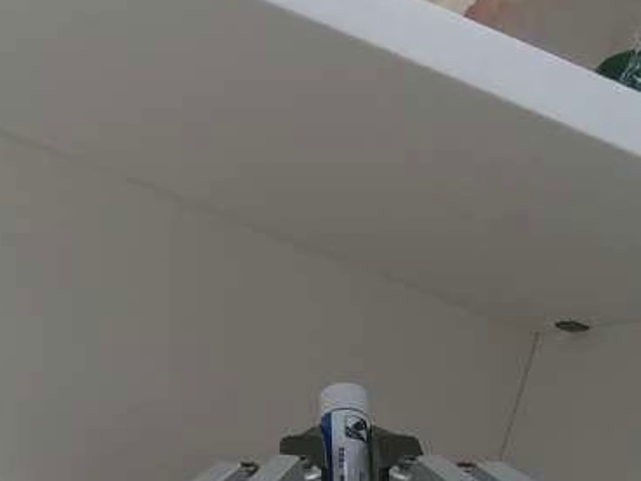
Q: What's the depth of the point at x=230, y=193 in this frame, in cm?
A: 35.3 centimetres
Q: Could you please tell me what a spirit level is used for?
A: Checking whether a surface is level
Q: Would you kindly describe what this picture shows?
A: The picture looks up at the underside of a pale shelf, with a gripper at the bottom holding a white-capped container with a blue and white label, and parts of a few items visible above the shelf's edge.
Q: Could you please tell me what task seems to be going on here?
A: A gripper seems to be holding a small white-capped container while placing it in or taking it from a shelf.
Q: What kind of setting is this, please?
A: Inside a pale shelving unit
Q: The point at x=87, y=212 nearer to the lens than the shelf board located at x=289, y=96?
A: no
Q: Estimate the extra distance from the camera to the point at x=544, y=421 compared with the point at x=353, y=162. I need it in cm.
A: 11.1 centimetres
